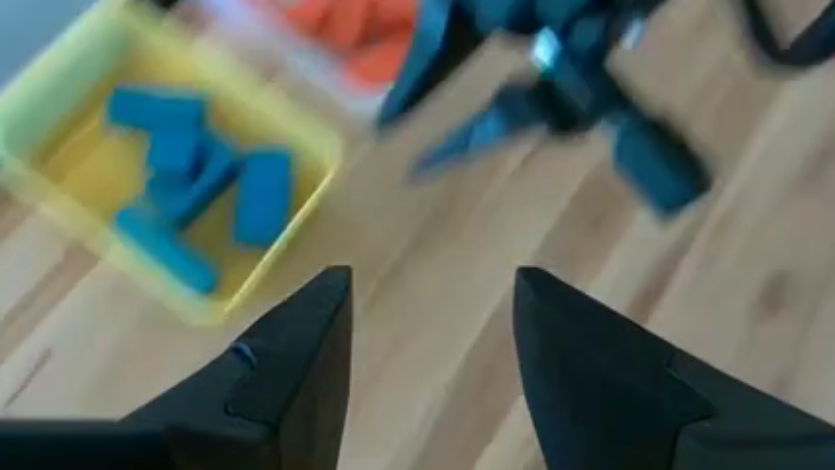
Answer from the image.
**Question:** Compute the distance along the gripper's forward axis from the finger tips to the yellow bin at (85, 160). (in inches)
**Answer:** 11.9

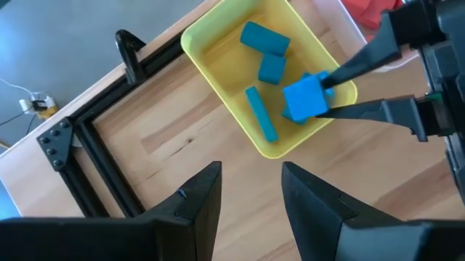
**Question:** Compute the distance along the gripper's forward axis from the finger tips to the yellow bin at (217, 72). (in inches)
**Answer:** 9.5

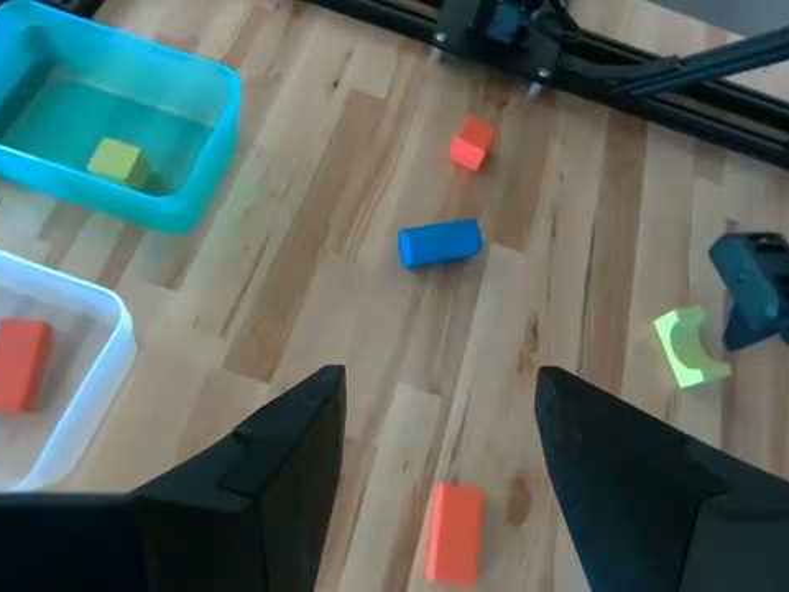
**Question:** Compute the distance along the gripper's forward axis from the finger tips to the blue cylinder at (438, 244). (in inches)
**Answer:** 12.3

